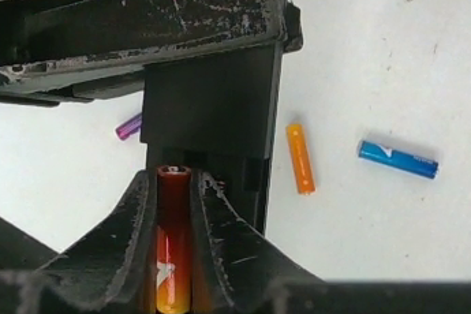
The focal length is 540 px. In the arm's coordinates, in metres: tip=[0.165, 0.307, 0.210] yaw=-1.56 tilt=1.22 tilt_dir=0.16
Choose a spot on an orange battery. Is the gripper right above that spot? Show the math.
Orange battery: at (299, 152)
Going straight down, the gripper lands at: (174, 185)
Error right in the picture ≈ 0.008 m
Error up in the picture ≈ 0.052 m
Picture right, in the arm's axes = (cos(yaw), sin(yaw)) = (cos(-1.56), sin(-1.56)) = (0.011, -1.000)
Picture up, in the arm's axes = (-sin(yaw), cos(yaw)) = (1.000, 0.011)
Move = error right * picture right + error up * picture up = 0.008 * (0.011, -1.000) + 0.052 * (1.000, 0.011) = (0.052, -0.007) m
Goal = tip + move = (0.165, 0.307) + (0.052, -0.007) = (0.217, 0.300) m
Length of the move = sqrt(0.052^2 + (-0.007)^2) = 0.052 m
Lined up (within 0.02 m)? 0.052 >= 0.02, so no
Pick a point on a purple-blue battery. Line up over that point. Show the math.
Purple-blue battery: at (411, 163)
Going straight down, the gripper lands at: (174, 185)
Error right in the picture ≈ 0.069 m
Error up in the picture ≈ 0.040 m
Picture right, in the arm's axes = (cos(yaw), sin(yaw)) = (cos(-1.56), sin(-1.56)) = (0.011, -1.000)
Picture up, in the arm's axes = (-sin(yaw), cos(yaw)) = (1.000, 0.011)
Move = error right * picture right + error up * picture up = 0.069 * (0.011, -1.000) + 0.040 * (1.000, 0.011) = (0.041, -0.069) m
Goal = tip + move = (0.165, 0.307) + (0.041, -0.069) = (0.206, 0.238) m
Length of the move = sqrt(0.041^2 + (-0.069)^2) = 0.080 m
Lined up before moving (within 0.02 m)? 0.080 >= 0.02, so no
